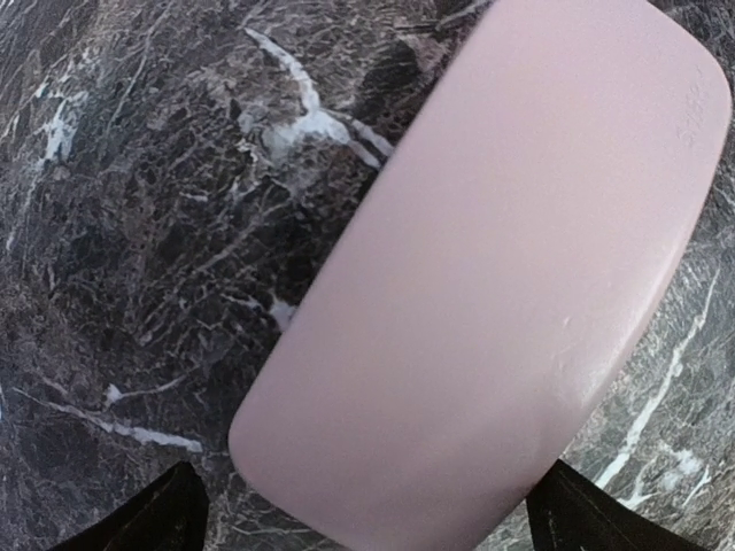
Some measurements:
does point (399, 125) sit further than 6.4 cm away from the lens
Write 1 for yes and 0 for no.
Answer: 1
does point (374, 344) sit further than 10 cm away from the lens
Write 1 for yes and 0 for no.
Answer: 0
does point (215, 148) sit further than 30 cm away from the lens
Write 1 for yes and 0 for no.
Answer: 0
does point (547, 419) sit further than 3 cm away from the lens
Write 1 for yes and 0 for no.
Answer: 1
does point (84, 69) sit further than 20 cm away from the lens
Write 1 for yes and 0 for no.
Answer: 0
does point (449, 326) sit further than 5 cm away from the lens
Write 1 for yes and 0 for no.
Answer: 1
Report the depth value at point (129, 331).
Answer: ~12.3 cm
